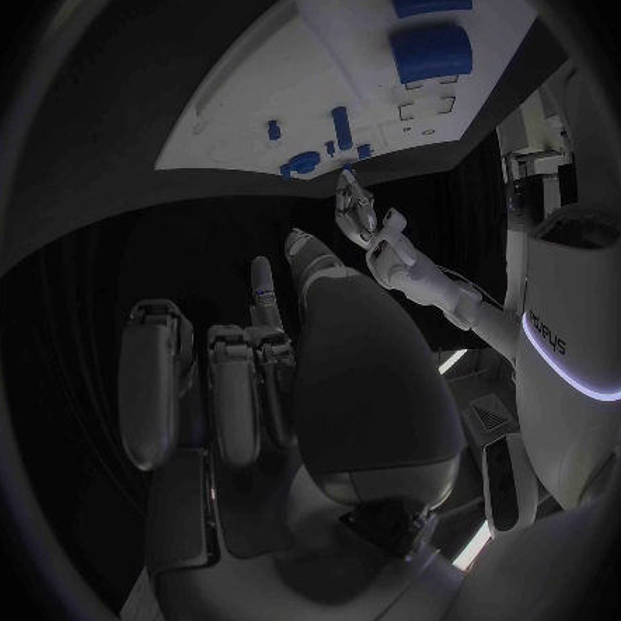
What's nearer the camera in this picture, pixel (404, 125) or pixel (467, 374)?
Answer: pixel (404, 125)
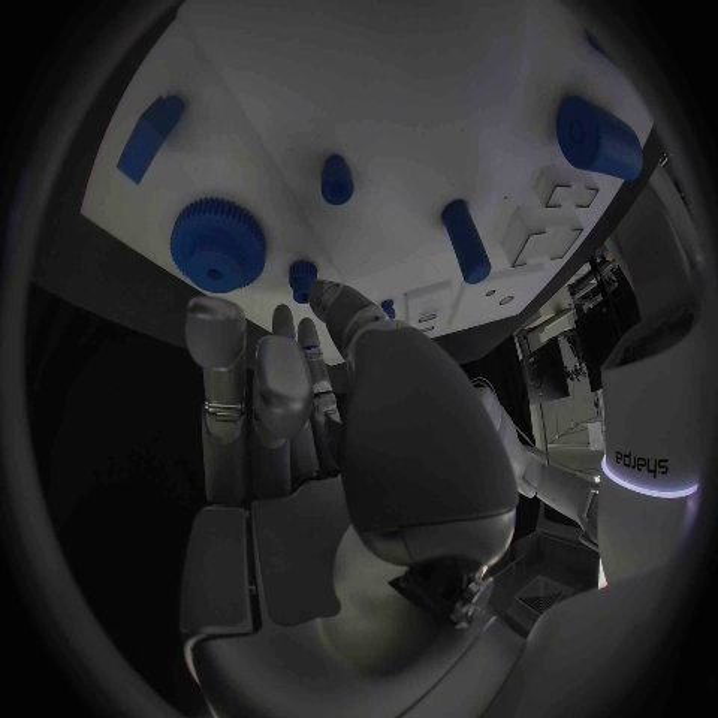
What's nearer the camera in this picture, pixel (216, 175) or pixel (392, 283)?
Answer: pixel (216, 175)
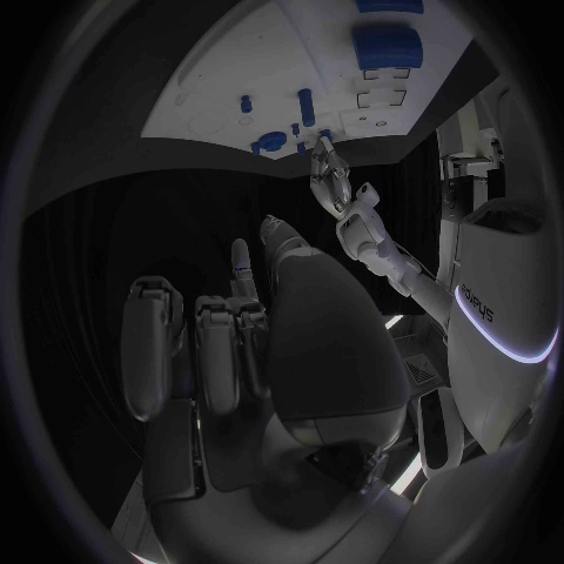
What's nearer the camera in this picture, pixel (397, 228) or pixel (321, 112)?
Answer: pixel (321, 112)
